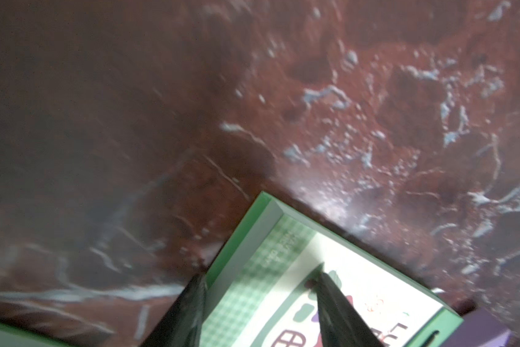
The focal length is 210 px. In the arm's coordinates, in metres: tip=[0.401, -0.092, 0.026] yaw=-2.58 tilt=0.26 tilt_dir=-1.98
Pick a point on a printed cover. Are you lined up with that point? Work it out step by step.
Printed cover: pixel (380, 288)
Spot straight below the gripper: (259, 282)
Error right in the image ≈ 0.062 m
Error up in the image ≈ -0.012 m
Image right, in the arm's axes = (cos(yaw), sin(yaw)) = (cos(-2.58), sin(-2.58)) = (-0.846, -0.533)
Image up, in the arm's axes = (-sin(yaw), cos(yaw)) = (0.533, -0.846)
Move = error right * image right + error up * image up = 0.062 * (-0.846, -0.533) + (-0.012) * (0.533, -0.846) = (-0.059, -0.023) m
Goal = tip + move = (0.401, -0.092) + (-0.059, -0.023) = (0.342, -0.115) m
Distance to move = sqrt((-0.059)^2 + (-0.023)^2) = 0.063 m
Lined up (within 0.02 m)? 0.063 >= 0.02, so no
